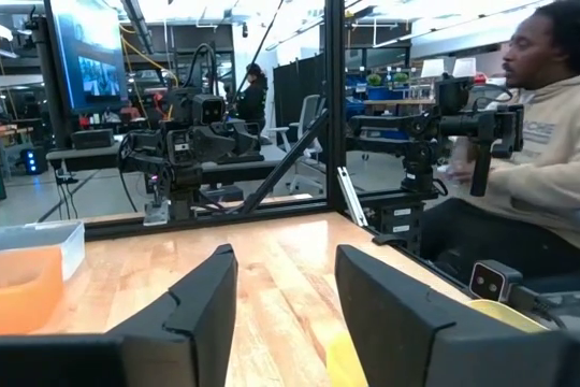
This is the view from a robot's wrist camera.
| Aim at the yellow bin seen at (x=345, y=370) image vertical direction | down |
| gripper advance needed to reach the yellow bin (cm) | 11.7 |
| the yellow bin lateral displacement relative to the gripper (cm) | 6.5 to the right |
